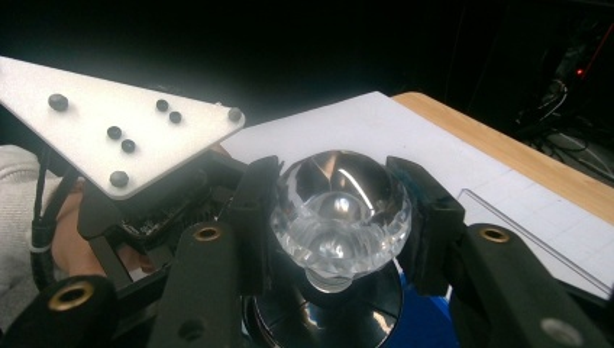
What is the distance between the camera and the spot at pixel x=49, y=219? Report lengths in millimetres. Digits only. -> 183
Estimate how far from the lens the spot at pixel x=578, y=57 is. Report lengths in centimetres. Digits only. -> 155.3
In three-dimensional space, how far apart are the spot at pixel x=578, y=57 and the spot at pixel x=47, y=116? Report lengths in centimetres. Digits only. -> 211.6
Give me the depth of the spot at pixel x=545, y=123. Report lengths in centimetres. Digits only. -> 164.8
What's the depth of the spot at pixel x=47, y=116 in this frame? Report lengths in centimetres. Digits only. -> 10.7
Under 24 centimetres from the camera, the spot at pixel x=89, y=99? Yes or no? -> Yes
